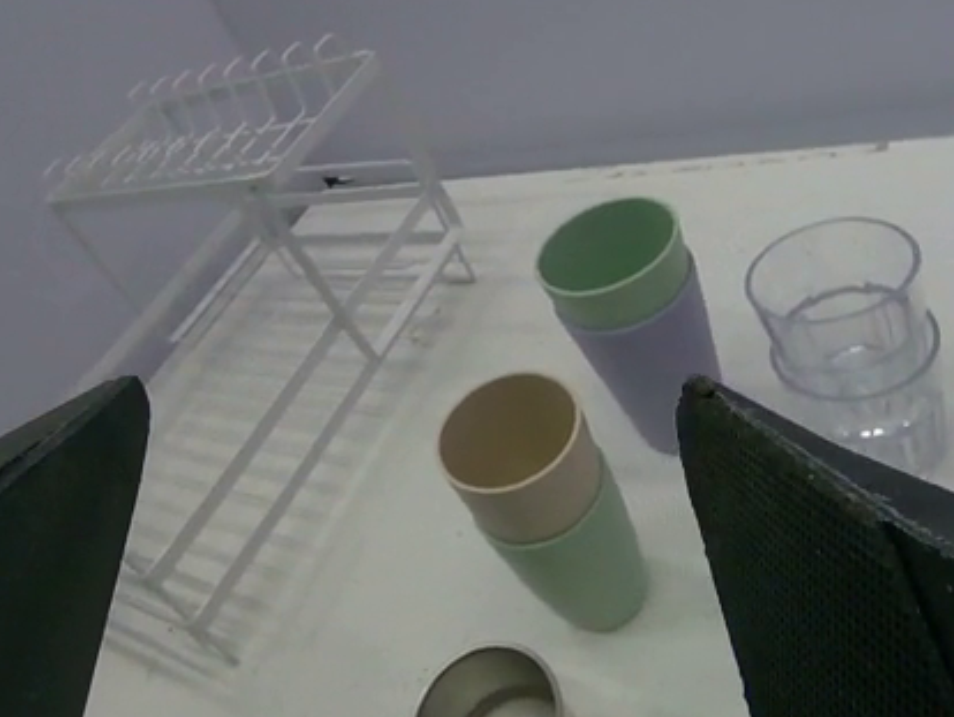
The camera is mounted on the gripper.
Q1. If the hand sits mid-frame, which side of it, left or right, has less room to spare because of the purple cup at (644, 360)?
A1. right

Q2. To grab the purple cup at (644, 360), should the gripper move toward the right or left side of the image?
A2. right

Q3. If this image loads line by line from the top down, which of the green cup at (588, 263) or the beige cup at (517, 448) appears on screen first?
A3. the green cup

